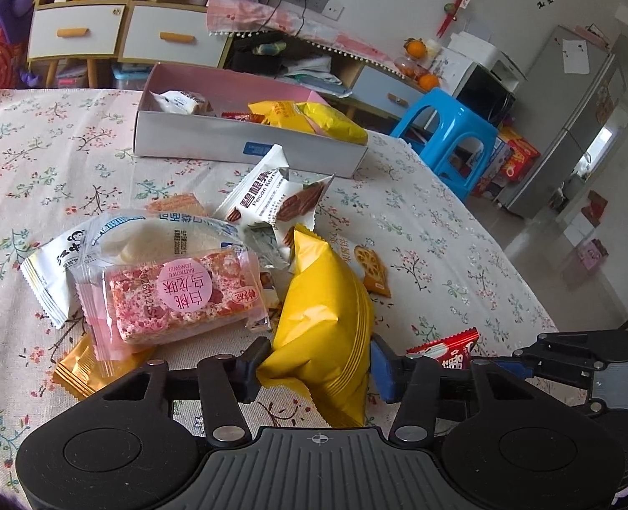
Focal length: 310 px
Question: Please report the distance between the lens and the pecan packet near x=275, y=197. In centimetres, please.
Answer: Looks like 20.5 cm.

Question: Distance from the pink rice bar near x=182, y=293 to the blue plastic stool near x=450, y=133 (centimetres)?
Answer: Just about 116.6 cm.

Question: Next: the gold packet near x=83, y=372 or the white round cake pack near x=153, y=238, which is closer to the camera?
Answer: The closer one is the gold packet.

Question: Find how much deeper the blue plastic stool near x=450, y=133 is than the yellow snack bag near x=320, y=313 in this image. In centimetres, please.
Answer: 89.3 cm, approximately.

